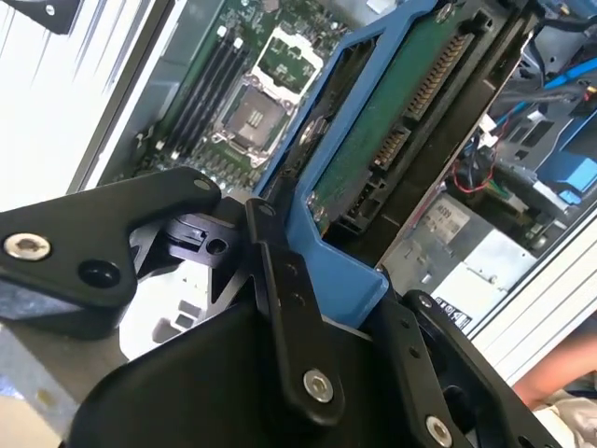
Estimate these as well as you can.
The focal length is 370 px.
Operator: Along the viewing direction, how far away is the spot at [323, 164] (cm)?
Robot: 13.9 cm
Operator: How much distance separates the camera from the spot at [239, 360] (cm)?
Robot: 7.2 cm
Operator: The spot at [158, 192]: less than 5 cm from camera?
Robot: nope
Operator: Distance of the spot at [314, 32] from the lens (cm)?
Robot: 42.4 cm
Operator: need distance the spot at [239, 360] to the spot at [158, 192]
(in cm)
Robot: 4.9 cm
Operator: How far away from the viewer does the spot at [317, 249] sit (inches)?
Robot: 4.4 in
